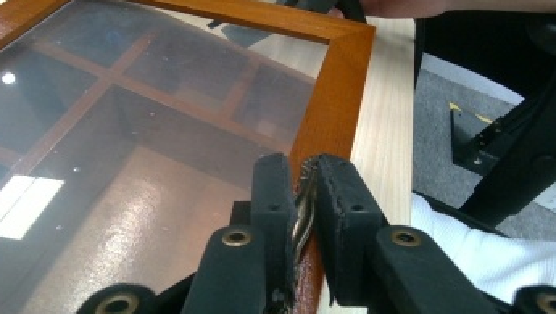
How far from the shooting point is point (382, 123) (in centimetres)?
31.7

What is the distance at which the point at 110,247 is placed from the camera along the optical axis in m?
0.12

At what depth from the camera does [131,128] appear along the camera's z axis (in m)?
0.17

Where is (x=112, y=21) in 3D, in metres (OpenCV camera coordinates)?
(-0.106, -0.086, 0.219)

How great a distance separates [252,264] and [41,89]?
0.17 metres

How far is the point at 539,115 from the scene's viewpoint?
1.260ft

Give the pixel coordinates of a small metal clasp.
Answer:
[302,210]

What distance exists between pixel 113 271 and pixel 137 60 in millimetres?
131

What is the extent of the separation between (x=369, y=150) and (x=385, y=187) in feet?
0.12

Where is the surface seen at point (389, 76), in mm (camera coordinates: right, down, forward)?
(113, -82, 360)

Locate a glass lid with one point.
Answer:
(87, 145)

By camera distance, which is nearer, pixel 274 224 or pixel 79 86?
pixel 274 224

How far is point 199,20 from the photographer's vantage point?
0.23 meters

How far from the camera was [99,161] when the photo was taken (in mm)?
159

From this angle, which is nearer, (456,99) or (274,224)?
(274,224)

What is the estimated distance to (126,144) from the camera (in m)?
0.17

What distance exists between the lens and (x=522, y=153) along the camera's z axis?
1.375 ft

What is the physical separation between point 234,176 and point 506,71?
156.7 centimetres

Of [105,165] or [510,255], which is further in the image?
[510,255]
